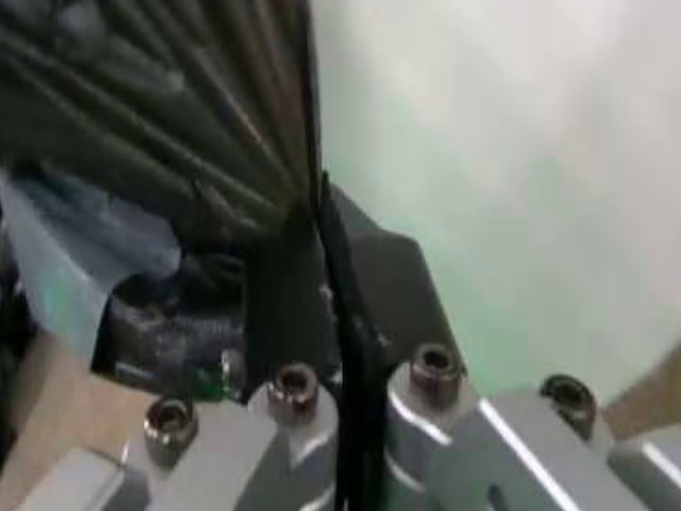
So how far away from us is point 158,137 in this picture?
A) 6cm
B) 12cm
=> B
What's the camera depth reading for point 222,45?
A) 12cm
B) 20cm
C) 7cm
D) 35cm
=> A
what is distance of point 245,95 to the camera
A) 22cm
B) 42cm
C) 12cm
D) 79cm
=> C
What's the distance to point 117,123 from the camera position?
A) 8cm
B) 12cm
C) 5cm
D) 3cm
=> B
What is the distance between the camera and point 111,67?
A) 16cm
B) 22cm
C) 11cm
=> C
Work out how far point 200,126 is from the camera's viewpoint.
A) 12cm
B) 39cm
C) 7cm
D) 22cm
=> A
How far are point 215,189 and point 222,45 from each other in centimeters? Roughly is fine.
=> 2cm
